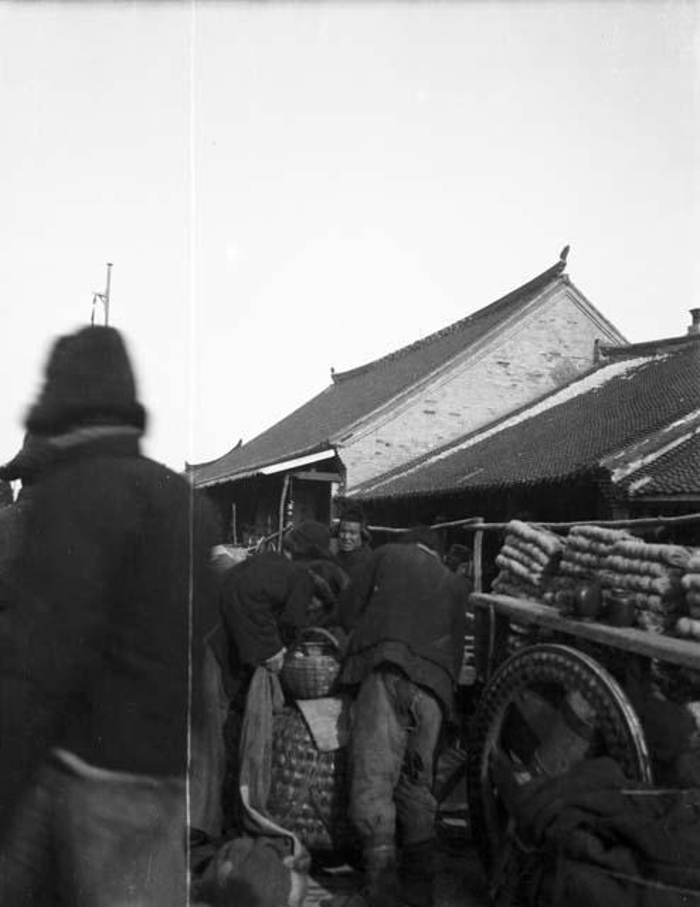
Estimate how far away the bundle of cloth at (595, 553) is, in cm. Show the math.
Opposite edges: (565, 536), (632, 536)
Real span ≈ 37.2 cm
Span in pixels = 632 − 565 = 67 px
Focal length ≈ 820 px
Depth = focal length × real span ÷ span in pixels = 820 × 37.2 ÷ 67 = 455.3 cm
